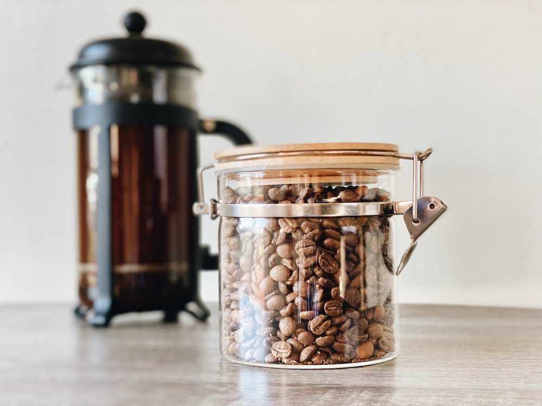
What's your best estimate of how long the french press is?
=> Approximately 22.7cm
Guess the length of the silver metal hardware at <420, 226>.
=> Approximately 4.9cm
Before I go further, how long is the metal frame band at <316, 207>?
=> Approximately 13.2cm
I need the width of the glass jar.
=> Approximately 9.9cm
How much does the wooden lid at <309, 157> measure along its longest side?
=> Approximately 10.3cm
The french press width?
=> Approximately 13.3cm
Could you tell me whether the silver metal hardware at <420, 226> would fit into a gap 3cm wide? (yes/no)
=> Yes
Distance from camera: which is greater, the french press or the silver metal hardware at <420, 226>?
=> The french press
